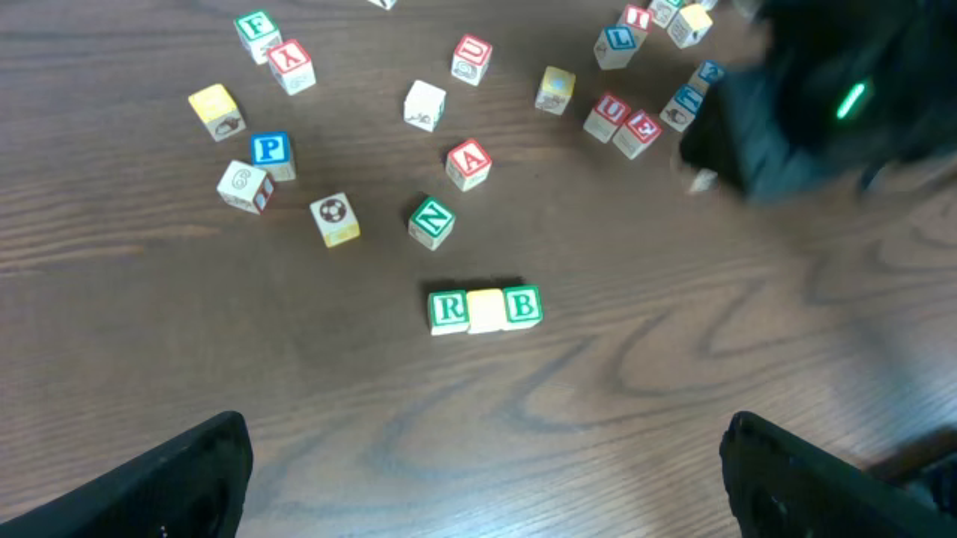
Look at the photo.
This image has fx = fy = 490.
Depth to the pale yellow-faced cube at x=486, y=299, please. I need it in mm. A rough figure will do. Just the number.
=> 397
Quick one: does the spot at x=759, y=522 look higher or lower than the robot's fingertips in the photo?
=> lower
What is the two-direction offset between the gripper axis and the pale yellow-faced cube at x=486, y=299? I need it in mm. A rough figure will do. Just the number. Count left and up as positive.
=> [-4, -124]
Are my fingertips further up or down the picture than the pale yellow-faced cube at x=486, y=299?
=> down
